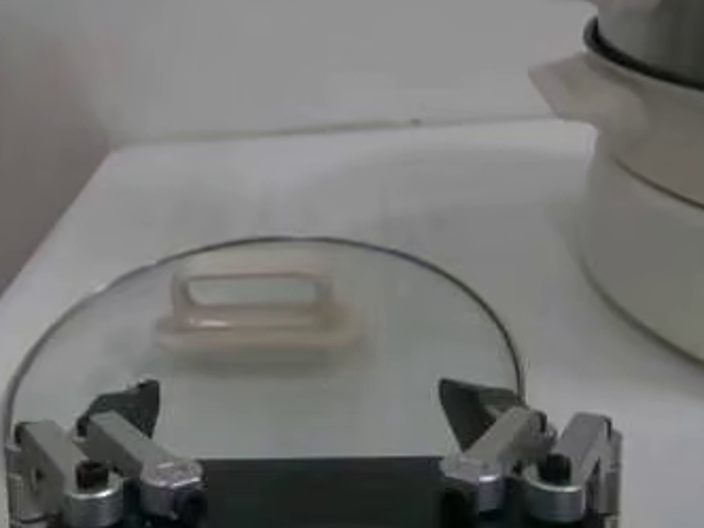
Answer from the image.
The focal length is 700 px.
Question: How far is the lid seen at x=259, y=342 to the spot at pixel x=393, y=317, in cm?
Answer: 9.4 centimetres.

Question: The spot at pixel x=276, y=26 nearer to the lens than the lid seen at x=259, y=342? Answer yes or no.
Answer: No.

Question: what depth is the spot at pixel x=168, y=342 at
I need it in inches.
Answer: 15.0 inches.

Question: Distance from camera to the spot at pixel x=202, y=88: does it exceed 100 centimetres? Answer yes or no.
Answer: No.

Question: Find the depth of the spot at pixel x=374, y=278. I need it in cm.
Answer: 47.0 centimetres.

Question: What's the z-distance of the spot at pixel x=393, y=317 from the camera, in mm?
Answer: 435 millimetres.

